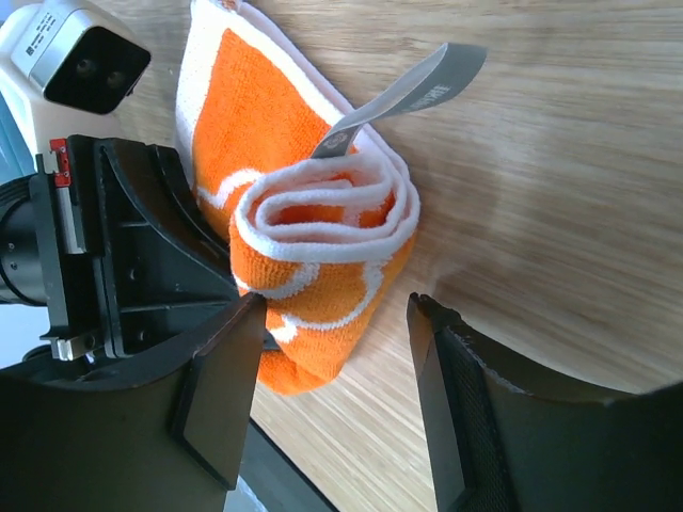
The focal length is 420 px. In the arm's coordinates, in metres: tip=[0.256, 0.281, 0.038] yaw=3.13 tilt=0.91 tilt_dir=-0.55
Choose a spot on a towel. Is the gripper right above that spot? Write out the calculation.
Towel: at (318, 229)
Where the gripper would land: (335, 306)
Gap right in the picture ≈ 0.009 m (measured in the arm's xy plane; from this camera angle, the point appears left of the landing spot)
Gap up in the picture ≈ 0.036 m
Picture right, in the arm's axes = (cos(yaw), sin(yaw)) = (cos(3.13), sin(3.13)) = (-1.000, 0.012)
Picture up, in the arm's axes = (-sin(yaw), cos(yaw)) = (-0.012, -1.000)
Move = gap right · picture right + gap up · picture up = 0.009 · (-1.000, 0.012) + 0.036 · (-0.012, -1.000) = (-0.009, -0.036) m
Target = tip + move = (0.256, 0.281) + (-0.009, -0.036) = (0.247, 0.245) m
Distance to move = √((-0.009)² + (-0.036)²) = 0.037 m
Lined up (within 0.02 m)? 0.037 ≥ 0.02, so no
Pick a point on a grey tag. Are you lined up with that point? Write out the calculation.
Grey tag: at (446, 72)
Where the gripper would land: (335, 306)
Gap right in the picture ≈ 0.029 m
Gap up in the picture ≈ 0.077 m
Picture right, in the arm's axes = (cos(yaw), sin(yaw)) = (cos(3.13), sin(3.13)) = (-1.000, 0.012)
Picture up, in the arm's axes = (-sin(yaw), cos(yaw)) = (-0.012, -1.000)
Move = gap right · picture right + gap up · picture up = 0.029 · (-1.000, 0.012) + 0.077 · (-0.012, -1.000) = (-0.030, -0.077) m
Target = tip + move = (0.256, 0.281) + (-0.030, -0.077) = (0.226, 0.204) m
Distance to move = √((-0.030)² + (-0.077)²) = 0.083 m
Lined up (within 0.02 m)? 0.083 ≥ 0.02, so no
